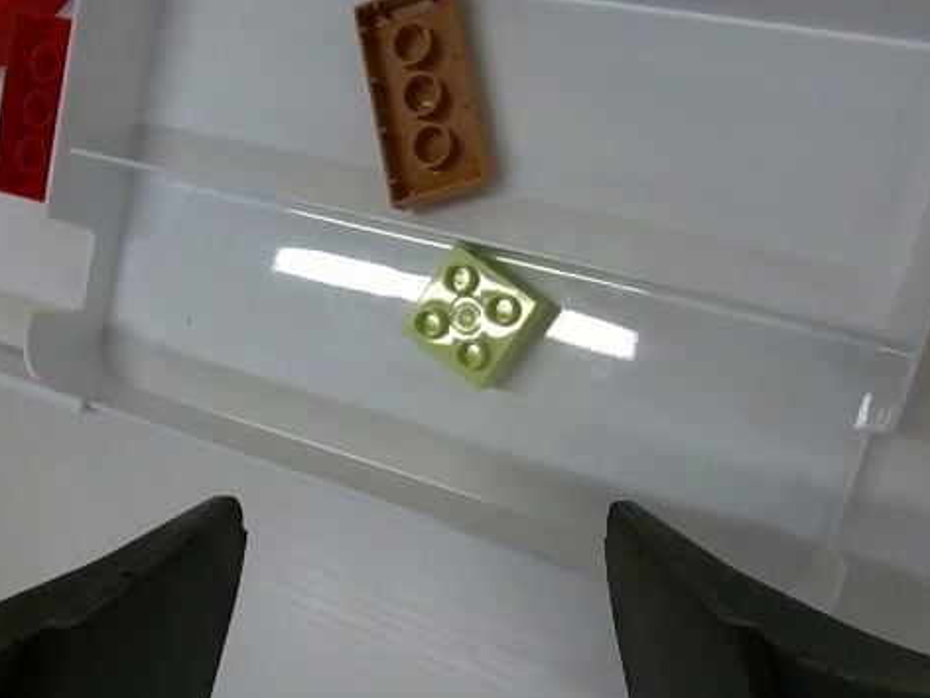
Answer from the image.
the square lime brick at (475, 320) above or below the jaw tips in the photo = Above.
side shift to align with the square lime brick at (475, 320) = Right by 1.3 centimeters.
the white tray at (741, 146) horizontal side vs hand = Right.
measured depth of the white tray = 21.9 centimeters.
